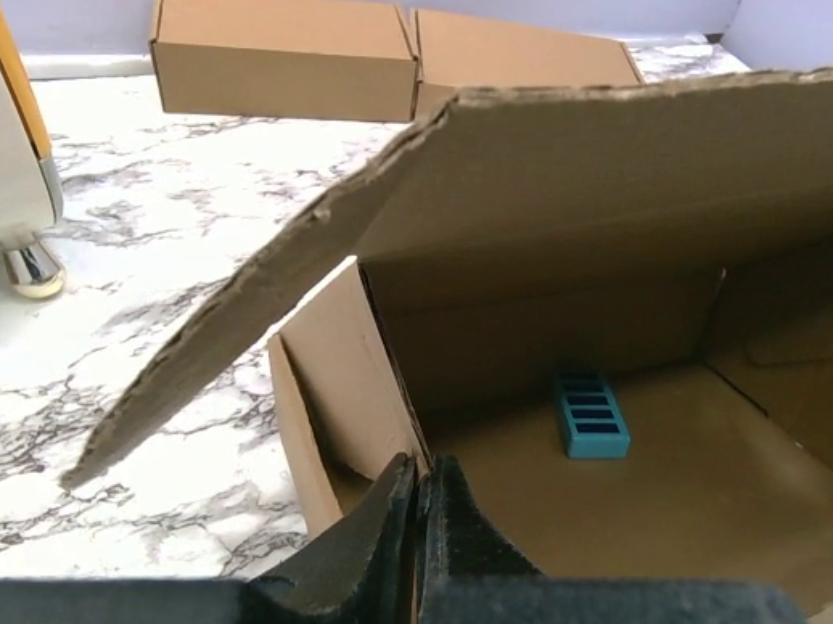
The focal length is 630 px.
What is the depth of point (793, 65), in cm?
68.2
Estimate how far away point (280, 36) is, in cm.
44.2
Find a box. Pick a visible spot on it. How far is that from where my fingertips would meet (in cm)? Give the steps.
Where the fingertips would meet: at (424, 469), depth: about 14.9 cm
Box: at (285, 57), depth: about 43.5 cm
Forward = object depth - fingertip depth = 43.5 - 14.9 = 28.6 cm
Right of the fingertips: about -11.1 cm
Down from the fingertips: about -25.1 cm
Total distance = sqrt(forward^2 + right^2 + down^2) = sqrt(28.6^2 + (-11.1)^2 + (-25.1)^2) = 39.6 cm
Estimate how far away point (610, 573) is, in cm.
27.0
